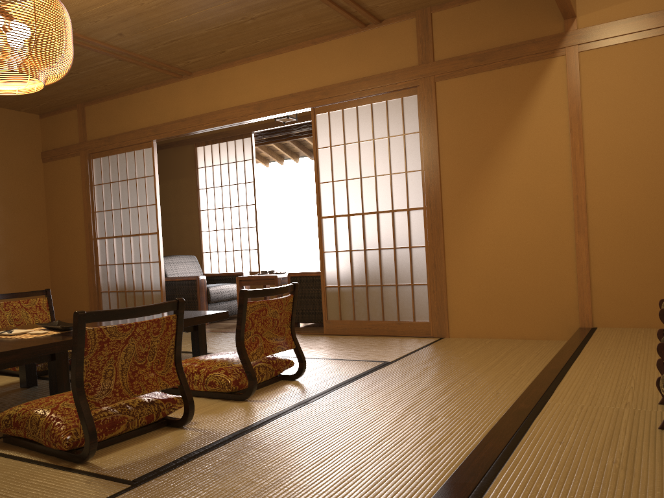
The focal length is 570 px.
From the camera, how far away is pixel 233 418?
251 cm

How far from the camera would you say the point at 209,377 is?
2.87 metres

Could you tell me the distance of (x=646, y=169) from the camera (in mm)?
3672

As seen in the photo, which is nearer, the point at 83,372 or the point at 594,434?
the point at 594,434

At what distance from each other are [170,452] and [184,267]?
4842 millimetres

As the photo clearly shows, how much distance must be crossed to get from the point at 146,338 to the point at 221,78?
3.72 meters

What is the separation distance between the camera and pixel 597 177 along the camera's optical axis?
12.5 ft

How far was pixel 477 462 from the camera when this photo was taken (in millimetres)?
1598

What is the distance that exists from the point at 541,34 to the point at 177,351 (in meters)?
3.24

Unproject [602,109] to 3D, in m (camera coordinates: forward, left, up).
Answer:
(3.78, -1.78, 0.99)

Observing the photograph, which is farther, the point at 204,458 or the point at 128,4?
the point at 128,4

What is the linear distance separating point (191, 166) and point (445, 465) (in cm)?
670

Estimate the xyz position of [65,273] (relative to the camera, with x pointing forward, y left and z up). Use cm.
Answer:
(661, 306, -15)

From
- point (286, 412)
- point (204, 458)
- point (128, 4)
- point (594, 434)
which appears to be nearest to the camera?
point (594, 434)

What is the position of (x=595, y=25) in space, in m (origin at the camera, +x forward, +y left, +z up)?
(3.77, -1.73, 1.54)

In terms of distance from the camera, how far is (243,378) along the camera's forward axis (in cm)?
289

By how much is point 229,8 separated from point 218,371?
269 cm

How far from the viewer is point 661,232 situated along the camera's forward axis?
3644mm

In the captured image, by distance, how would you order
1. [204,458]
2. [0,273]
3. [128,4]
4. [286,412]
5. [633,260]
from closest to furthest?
[204,458]
[286,412]
[633,260]
[128,4]
[0,273]

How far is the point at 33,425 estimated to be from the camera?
2.19 meters

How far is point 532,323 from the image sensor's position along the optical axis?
4062mm

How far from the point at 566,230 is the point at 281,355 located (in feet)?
7.03
